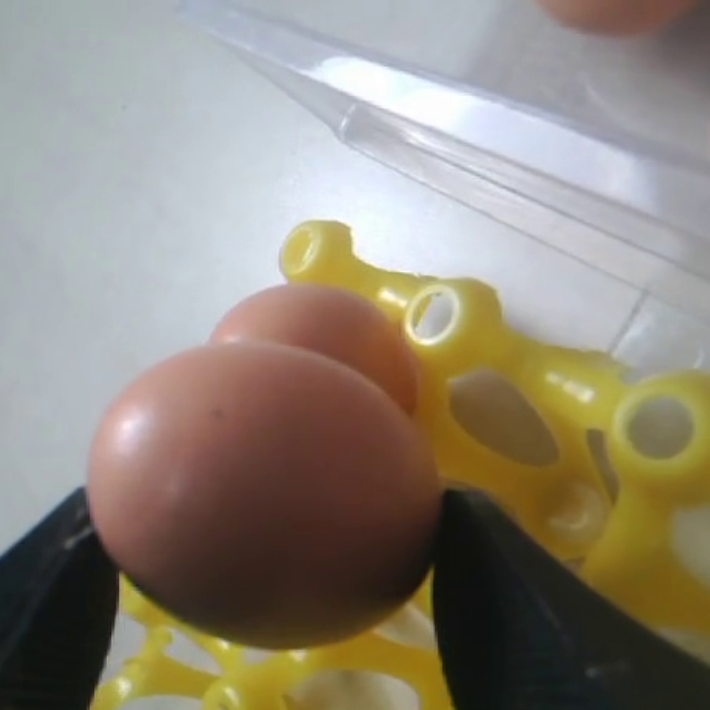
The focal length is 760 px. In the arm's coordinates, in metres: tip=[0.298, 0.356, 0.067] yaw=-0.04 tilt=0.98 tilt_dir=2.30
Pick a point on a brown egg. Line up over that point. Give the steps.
Brown egg: at (265, 498)
Spot straight below the gripper: (282, 540)
Gap right in the picture ≈ 0.025 m, ignoring height (the point only appears left of the landing spot because of the viewpoint)
Gap up in the picture ≈ 0.004 m
Picture right, in the arm's axes = (cos(yaw), sin(yaw)) = (cos(-0.04), sin(-0.04)) = (0.999, -0.040)
Picture up, in the arm's axes = (-sin(yaw), cos(yaw)) = (0.040, 0.999)
Move = gap right × picture right + gap up × picture up = 0.025 × (0.999, -0.040) + 0.004 × (0.040, 0.999) = (0.025, 0.003) m
New position = tip + move = (0.298, 0.356) + (0.025, 0.003) = (0.323, 0.359) m
Distance to move = √(0.025² + 0.003²) = 0.025 m
Lined up already (within 0.02 m)? 0.025 ≥ 0.02, so no
